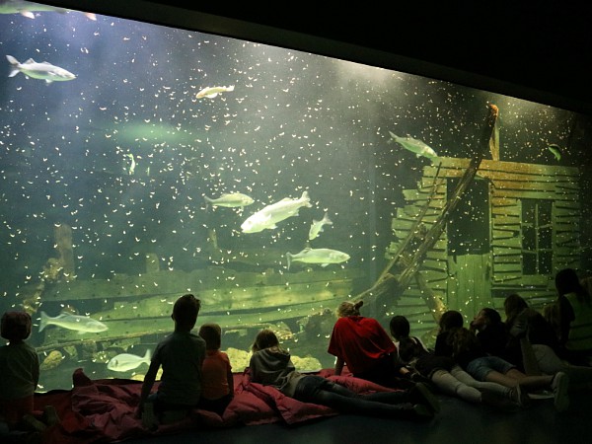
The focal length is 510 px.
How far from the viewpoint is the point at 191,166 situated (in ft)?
44.0

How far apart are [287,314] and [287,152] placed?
560 centimetres

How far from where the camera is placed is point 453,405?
168 inches

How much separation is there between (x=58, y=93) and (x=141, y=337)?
22.2ft

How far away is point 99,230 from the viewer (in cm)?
1986

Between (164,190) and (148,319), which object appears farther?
(164,190)

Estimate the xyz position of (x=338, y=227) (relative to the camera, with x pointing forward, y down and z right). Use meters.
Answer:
(11.94, 0.13, 1.01)

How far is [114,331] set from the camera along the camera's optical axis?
380 inches

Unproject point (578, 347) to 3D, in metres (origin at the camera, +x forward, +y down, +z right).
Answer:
(5.28, 1.31, 2.95)

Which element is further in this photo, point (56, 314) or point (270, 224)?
point (56, 314)

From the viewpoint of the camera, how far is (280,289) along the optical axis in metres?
10.8

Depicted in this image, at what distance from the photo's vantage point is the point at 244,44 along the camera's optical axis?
12422mm

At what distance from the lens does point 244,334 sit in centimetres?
1080

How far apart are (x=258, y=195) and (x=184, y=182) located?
346 cm

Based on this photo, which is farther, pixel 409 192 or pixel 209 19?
pixel 409 192

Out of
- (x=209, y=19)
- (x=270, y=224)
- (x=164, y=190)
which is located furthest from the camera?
(x=164, y=190)

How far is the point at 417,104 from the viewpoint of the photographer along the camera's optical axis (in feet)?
33.0

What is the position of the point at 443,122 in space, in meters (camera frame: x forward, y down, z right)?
(10.16, -1.99, 2.96)

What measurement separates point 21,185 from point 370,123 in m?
8.35

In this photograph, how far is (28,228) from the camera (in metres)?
14.3

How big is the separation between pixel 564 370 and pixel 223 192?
9129 millimetres

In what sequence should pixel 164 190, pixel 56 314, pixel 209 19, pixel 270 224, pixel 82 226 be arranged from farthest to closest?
pixel 82 226 → pixel 164 190 → pixel 56 314 → pixel 270 224 → pixel 209 19

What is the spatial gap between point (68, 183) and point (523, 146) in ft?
47.5
